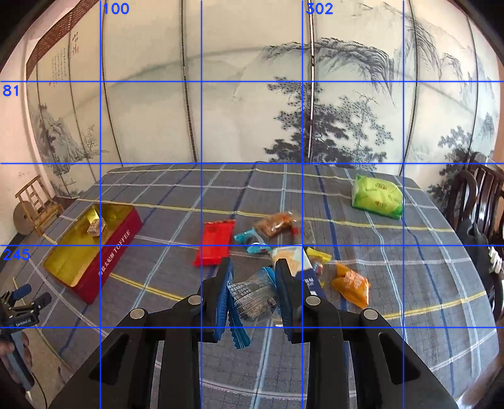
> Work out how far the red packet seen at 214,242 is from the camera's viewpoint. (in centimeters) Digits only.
33.7
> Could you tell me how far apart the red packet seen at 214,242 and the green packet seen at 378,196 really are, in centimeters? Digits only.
37.5
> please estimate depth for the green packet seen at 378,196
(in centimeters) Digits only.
38.4
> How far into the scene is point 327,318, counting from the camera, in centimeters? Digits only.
6.2
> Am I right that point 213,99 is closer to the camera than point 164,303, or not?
Nope.
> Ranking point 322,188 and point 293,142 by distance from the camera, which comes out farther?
point 293,142
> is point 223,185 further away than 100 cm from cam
Nope.
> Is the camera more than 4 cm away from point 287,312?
Yep.
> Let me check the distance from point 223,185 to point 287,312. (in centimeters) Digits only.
48.1
